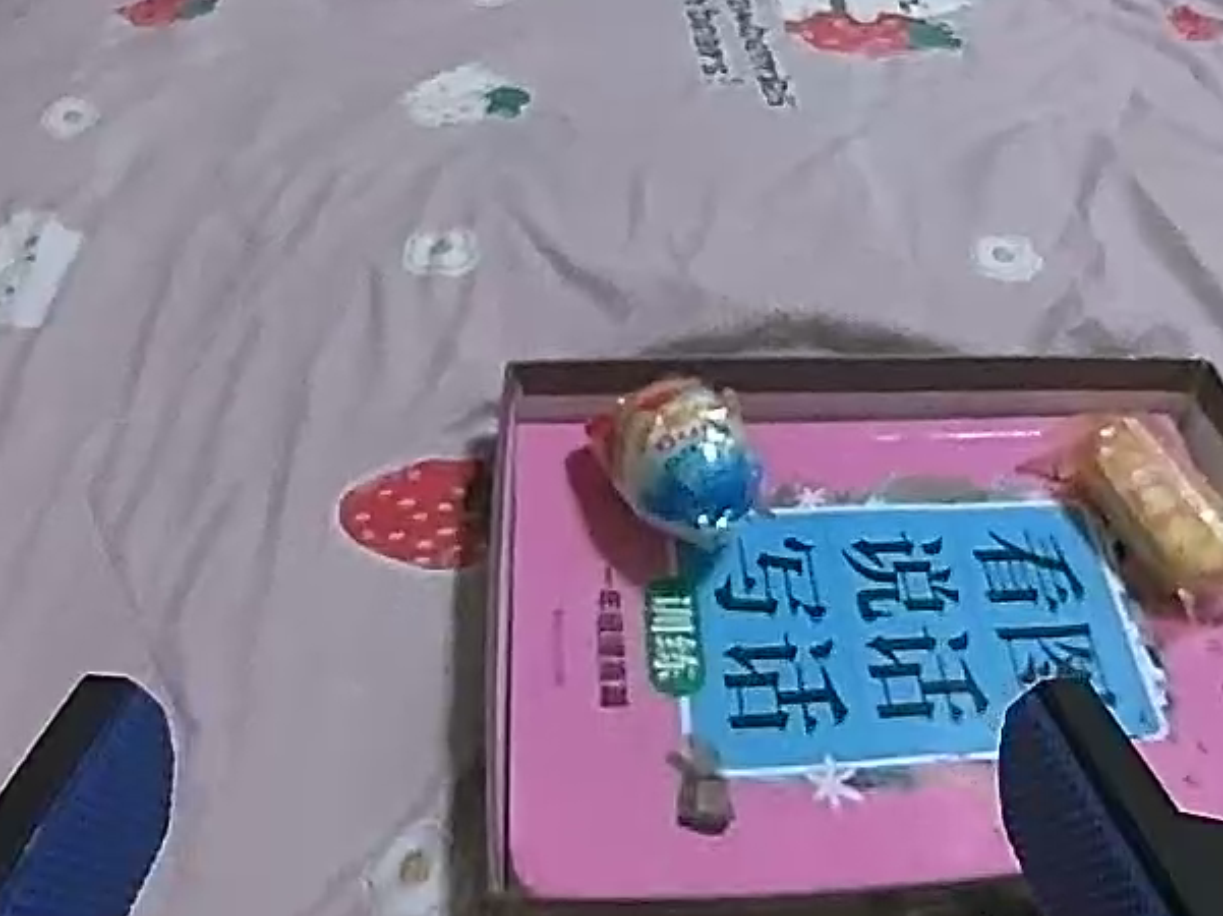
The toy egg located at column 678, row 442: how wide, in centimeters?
5.1 cm
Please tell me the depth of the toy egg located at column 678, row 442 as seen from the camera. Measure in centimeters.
The depth is 43.8 cm.
